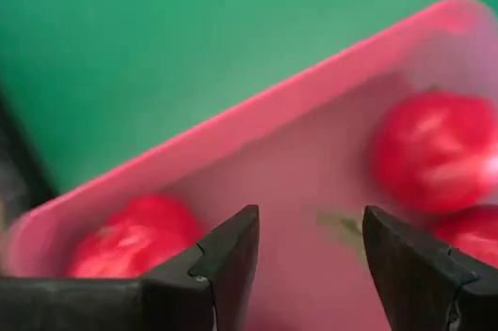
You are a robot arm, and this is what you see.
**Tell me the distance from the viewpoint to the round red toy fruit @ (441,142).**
15.8 centimetres.

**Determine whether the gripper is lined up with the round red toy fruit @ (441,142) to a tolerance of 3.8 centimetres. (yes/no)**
No.

